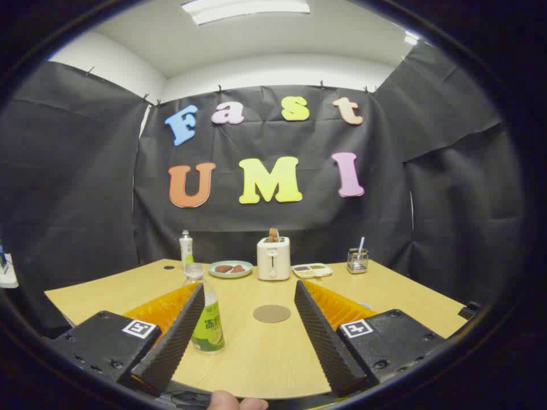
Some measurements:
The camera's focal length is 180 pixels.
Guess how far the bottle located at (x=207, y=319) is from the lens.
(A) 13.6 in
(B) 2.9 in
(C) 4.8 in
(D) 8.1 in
D
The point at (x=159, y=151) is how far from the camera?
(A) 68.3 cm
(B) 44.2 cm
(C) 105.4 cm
C
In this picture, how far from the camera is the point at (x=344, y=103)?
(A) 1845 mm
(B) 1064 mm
B
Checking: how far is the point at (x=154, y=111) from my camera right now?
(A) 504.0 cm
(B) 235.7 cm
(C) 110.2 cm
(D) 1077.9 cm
C
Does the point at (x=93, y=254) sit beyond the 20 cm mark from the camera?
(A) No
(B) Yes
B
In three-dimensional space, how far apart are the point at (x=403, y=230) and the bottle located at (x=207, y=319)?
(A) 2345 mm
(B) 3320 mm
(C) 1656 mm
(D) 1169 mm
D
